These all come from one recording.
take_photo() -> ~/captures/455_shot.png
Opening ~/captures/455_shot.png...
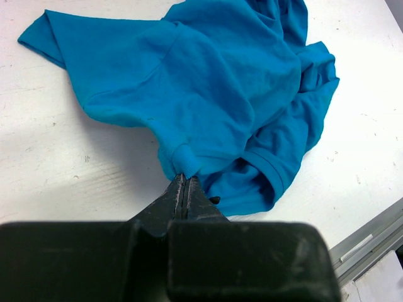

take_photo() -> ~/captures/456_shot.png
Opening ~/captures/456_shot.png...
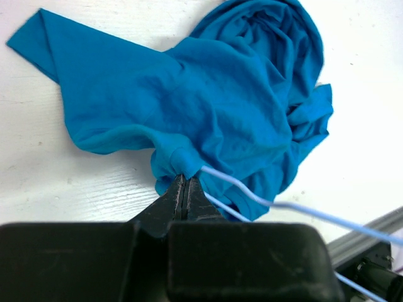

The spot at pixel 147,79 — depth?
Approximately 22.4 centimeters
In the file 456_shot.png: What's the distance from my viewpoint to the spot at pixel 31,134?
Approximately 23.0 centimeters
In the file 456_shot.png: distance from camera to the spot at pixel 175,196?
Approximately 10.8 centimeters
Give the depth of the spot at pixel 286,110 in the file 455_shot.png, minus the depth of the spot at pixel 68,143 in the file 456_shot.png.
4.8 centimeters
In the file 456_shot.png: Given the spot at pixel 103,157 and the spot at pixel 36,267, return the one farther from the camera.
The spot at pixel 103,157
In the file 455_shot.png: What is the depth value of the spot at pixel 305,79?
Approximately 31.1 centimeters
